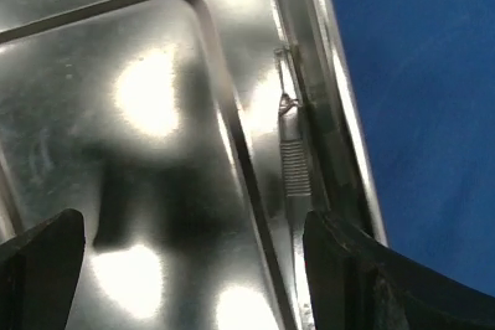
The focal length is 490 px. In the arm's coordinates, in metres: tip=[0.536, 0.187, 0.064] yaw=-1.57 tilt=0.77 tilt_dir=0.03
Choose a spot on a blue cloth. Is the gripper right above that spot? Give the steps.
Blue cloth: pixel (481, 50)
Spot straight below the gripper: (198, 196)
Gap right in the image: about 0.103 m
Gap up in the image: about 0.055 m
Image right, in the arm's axes = (cos(yaw), sin(yaw)) = (cos(-1.57), sin(-1.57)) = (0.001, -1.000)
Image up, in the arm's axes = (-sin(yaw), cos(yaw)) = (1.000, 0.001)
Move = gap right * image right + gap up * image up = 0.103 * (0.001, -1.000) + 0.055 * (1.000, 0.001) = (0.055, -0.103) m
New position = tip + move = (0.536, 0.187) + (0.055, -0.103) = (0.591, 0.084) m
Distance to move = sqrt(0.055^2 + (-0.103)^2) = 0.117 m
Lined up (within 0.02 m)? 0.117 >= 0.02, so no
